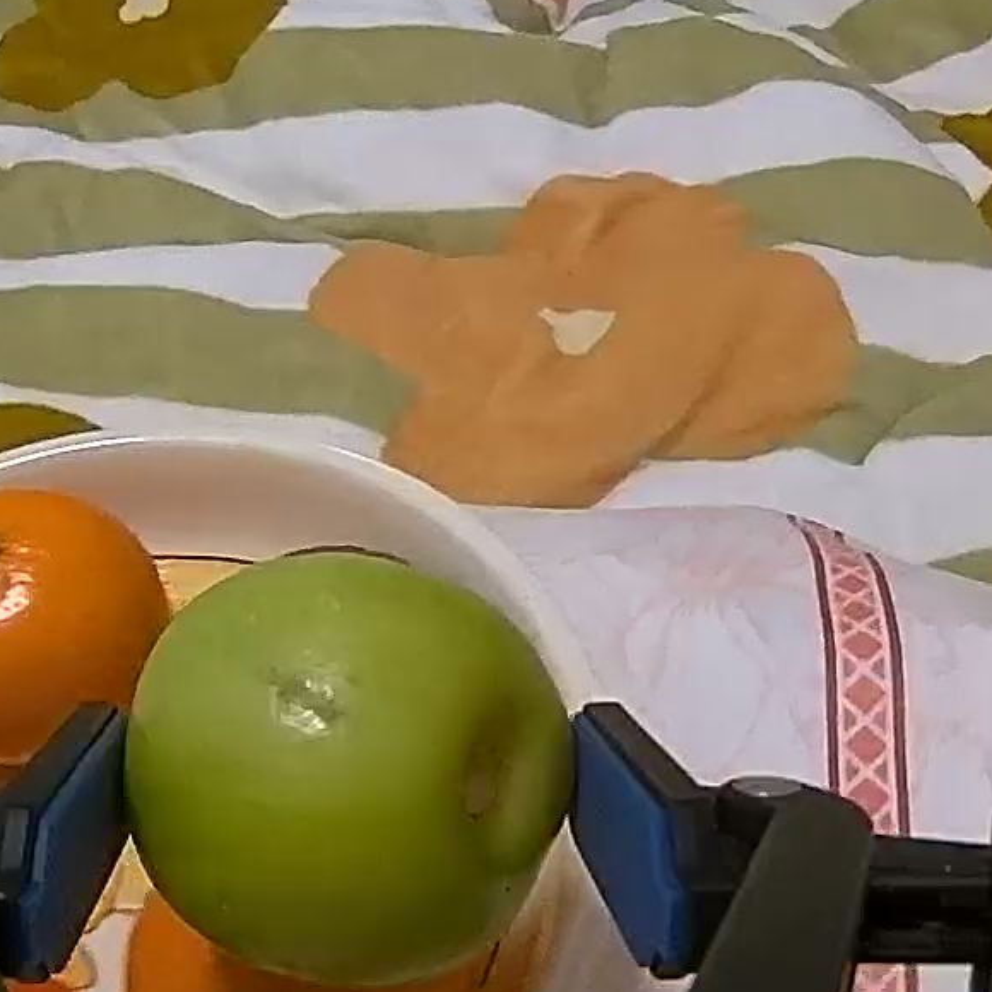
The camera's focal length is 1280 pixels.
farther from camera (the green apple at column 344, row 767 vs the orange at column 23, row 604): the orange
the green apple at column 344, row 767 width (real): 45 mm
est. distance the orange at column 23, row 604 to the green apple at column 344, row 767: 144 mm
